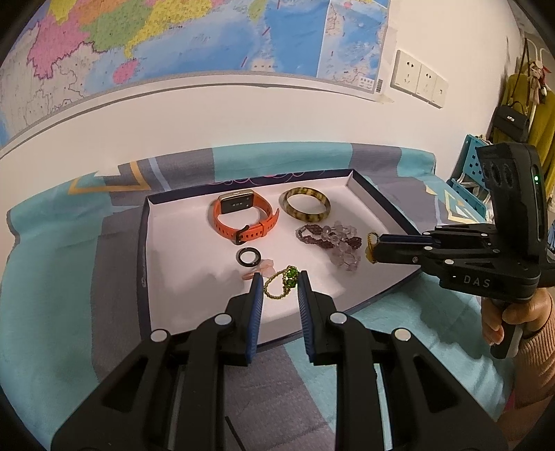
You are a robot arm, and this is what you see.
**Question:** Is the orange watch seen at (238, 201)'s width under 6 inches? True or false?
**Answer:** true

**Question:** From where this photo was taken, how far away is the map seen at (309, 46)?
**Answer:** 9.1 inches.

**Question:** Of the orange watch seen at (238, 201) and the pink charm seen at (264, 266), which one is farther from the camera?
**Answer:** Farther: the orange watch

